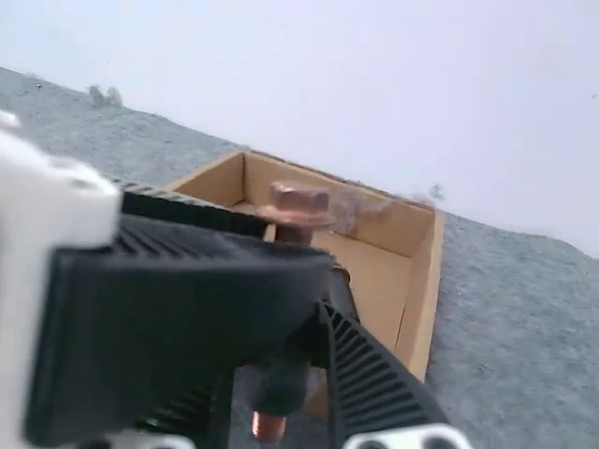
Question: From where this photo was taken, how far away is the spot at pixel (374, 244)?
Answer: 30.4 centimeters

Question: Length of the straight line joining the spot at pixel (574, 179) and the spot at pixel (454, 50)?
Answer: 15.1 centimeters

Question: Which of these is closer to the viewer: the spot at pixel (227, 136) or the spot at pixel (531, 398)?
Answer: The spot at pixel (531, 398)

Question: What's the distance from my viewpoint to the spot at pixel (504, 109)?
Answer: 35.7 centimeters

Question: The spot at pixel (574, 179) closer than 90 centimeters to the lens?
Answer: Yes

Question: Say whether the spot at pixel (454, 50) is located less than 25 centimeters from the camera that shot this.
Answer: No

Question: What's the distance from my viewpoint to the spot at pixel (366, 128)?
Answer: 39.6 centimeters

